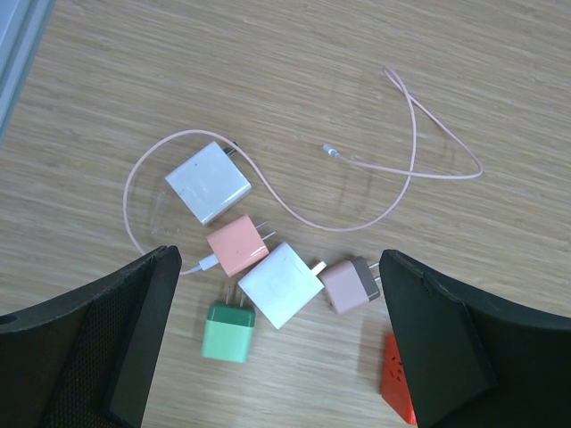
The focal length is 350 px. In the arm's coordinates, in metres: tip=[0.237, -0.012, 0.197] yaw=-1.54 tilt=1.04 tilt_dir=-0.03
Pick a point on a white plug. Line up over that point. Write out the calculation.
White plug: pixel (209, 183)
Where the gripper would land: (260, 266)
Gap right in the image ≈ -0.046 m
Gap up in the image ≈ 0.072 m
Image right, in the arm's axes = (cos(yaw), sin(yaw)) = (cos(-1.54), sin(-1.54)) = (0.031, -1.000)
Image up, in the arm's axes = (-sin(yaw), cos(yaw)) = (1.000, 0.031)
Move = gap right × image right + gap up × image up = -0.046 × (0.031, -1.000) + 0.072 × (1.000, 0.031) = (0.071, 0.048) m
Goal = tip + move = (0.237, -0.012) + (0.071, 0.048) = (0.308, 0.036) m
Distance to move = √(0.071² + 0.048²) = 0.086 m
Already lined up (within 0.02 m)? 0.086 ≥ 0.02, so no
